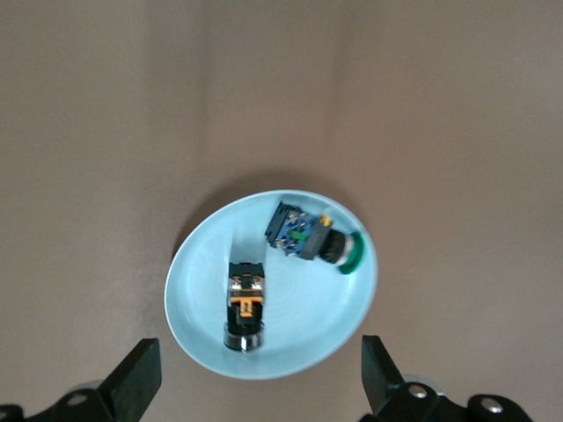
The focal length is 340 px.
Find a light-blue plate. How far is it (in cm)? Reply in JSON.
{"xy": [315, 307], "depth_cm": 33.4}
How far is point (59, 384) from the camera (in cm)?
29.4
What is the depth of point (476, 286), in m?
0.38
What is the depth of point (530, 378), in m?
0.47
